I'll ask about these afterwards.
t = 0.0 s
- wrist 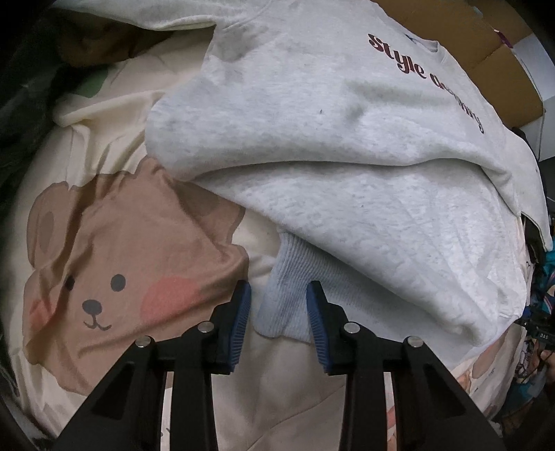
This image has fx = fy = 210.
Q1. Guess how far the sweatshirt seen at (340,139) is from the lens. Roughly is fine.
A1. approx. 10 centimeters

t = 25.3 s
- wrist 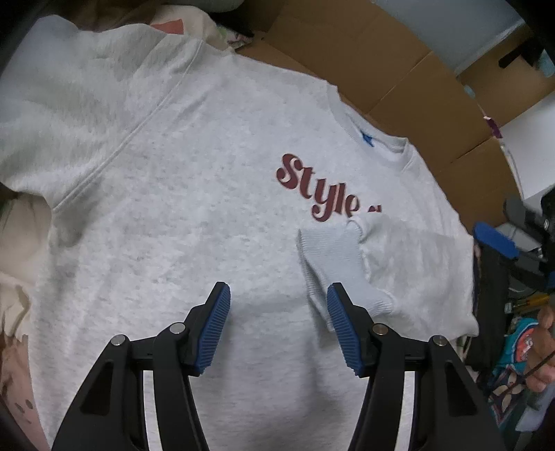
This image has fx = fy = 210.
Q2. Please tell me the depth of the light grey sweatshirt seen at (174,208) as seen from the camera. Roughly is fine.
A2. approx. 14 centimeters

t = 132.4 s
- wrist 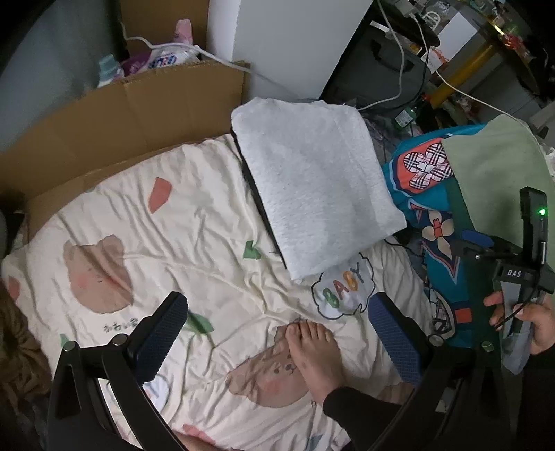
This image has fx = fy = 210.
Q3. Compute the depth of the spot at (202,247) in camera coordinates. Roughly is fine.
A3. approx. 40 centimeters

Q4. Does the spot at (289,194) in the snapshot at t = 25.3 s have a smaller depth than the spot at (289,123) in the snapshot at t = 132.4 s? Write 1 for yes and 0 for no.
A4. 1

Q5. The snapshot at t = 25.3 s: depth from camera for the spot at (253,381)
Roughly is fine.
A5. approx. 13 centimeters

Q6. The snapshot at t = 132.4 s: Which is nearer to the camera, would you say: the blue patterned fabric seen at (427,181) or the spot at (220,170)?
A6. the blue patterned fabric seen at (427,181)

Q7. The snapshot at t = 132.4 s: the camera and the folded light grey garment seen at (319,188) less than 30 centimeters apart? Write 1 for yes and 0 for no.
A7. 0

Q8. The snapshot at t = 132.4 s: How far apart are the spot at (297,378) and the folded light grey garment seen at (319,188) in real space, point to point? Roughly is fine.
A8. approx. 39 centimeters

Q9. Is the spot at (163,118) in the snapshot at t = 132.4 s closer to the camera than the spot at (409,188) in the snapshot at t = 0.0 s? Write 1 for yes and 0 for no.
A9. 0

